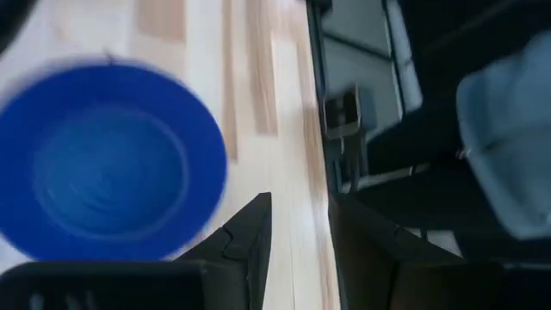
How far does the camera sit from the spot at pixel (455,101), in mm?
578 millimeters

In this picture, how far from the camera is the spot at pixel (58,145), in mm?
176 millimeters

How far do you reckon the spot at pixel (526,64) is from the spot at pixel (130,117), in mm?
601 millimeters

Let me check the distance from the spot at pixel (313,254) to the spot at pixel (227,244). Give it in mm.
211 millimeters

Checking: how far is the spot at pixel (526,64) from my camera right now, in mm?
463 millimeters

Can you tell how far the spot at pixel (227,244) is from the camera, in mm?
65 millimeters

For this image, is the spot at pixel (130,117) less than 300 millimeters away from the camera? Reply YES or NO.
YES

